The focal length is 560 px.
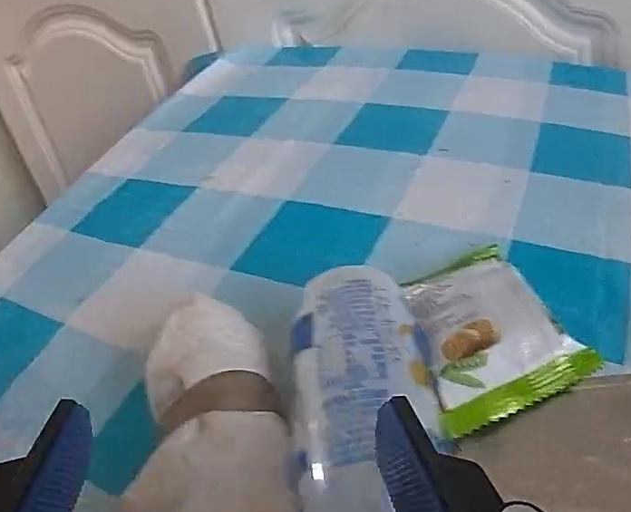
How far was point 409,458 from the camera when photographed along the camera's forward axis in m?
0.10

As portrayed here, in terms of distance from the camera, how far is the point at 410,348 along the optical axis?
15.6 centimetres

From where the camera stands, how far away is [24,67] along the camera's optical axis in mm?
609

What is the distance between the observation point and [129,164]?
13.65 inches

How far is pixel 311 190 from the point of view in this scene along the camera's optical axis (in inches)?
11.30

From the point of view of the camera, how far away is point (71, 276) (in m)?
0.26

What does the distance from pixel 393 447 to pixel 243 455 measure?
0.161ft

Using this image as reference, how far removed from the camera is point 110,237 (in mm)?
285

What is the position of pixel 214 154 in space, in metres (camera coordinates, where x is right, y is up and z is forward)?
(-0.061, 0.062, 0.333)

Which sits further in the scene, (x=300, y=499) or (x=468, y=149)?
(x=468, y=149)

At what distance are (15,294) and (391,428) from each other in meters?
0.23

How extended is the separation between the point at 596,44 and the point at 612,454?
33.0 cm

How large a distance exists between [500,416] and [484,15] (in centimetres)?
32.6

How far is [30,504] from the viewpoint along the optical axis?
7.5 cm

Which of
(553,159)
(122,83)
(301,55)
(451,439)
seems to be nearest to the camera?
(451,439)

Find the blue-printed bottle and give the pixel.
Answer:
(345, 394)

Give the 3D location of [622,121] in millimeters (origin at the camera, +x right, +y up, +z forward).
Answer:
(188, 81, 296)

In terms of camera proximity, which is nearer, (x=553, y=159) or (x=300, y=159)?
(x=553, y=159)

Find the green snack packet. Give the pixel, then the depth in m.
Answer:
(486, 349), 0.165 m

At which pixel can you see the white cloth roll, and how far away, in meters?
(214, 449), 0.142 meters
